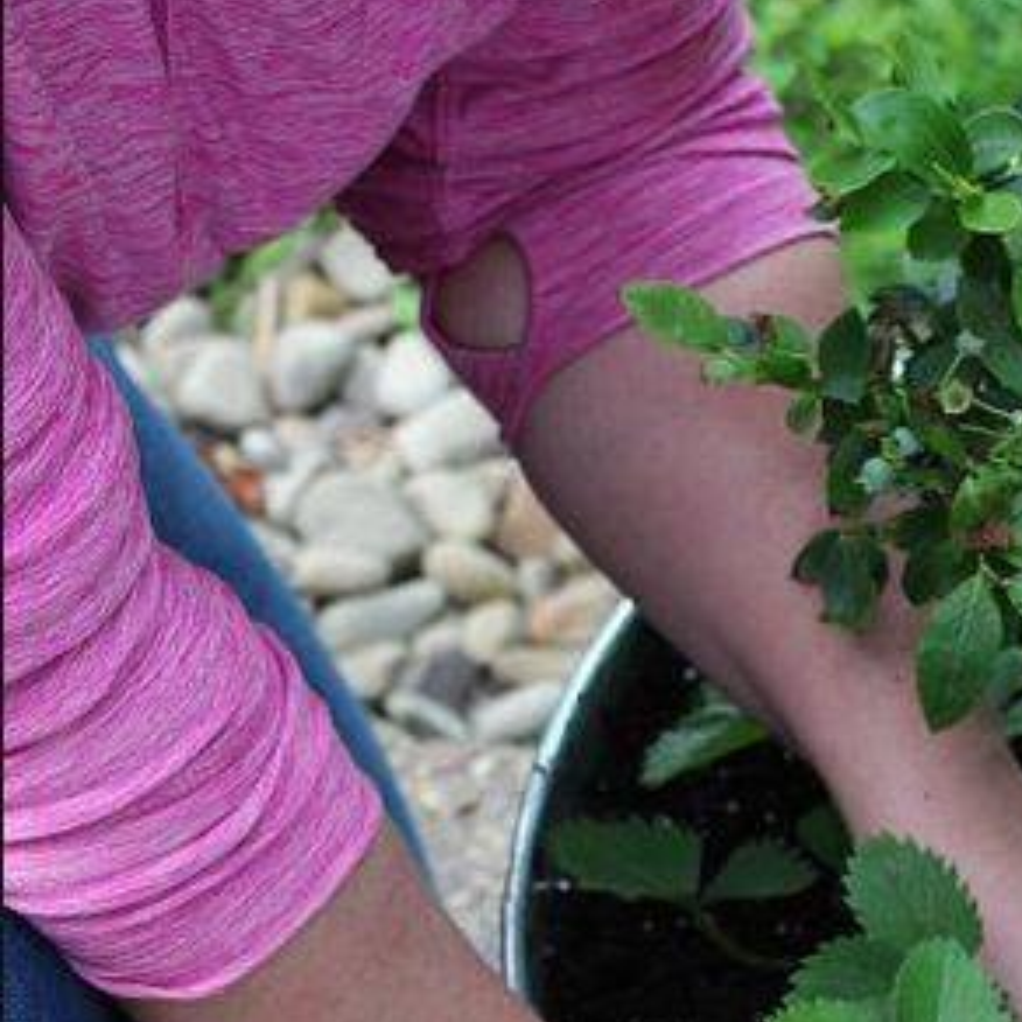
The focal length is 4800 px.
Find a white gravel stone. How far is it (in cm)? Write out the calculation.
Position in the image: (358, 516)
Edge pixels: (302, 495), (425, 537)
Size in pixels = sqrt((425 - 302)**2 + (537 - 495)**2) = 130 px
Real size ~ 7.1 cm
Distance = focal length * real size / size in pixels = 4800 * 7.1 / 130 = 262.2 cm
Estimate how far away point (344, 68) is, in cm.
163.6
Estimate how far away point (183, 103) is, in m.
1.61
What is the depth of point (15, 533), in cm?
145.0
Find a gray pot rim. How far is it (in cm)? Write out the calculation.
Position in the image: (544, 799)
Edge pixels: (509, 988), (624, 603)
Size in pixels = sqrt((624 - 509)**2 + (988 - 603)**2) = 402 px
Real size ~ 14.7 cm
Distance = focal length * real size / size in pixels = 4800 * 14.7 / 402 = 175.5 cm
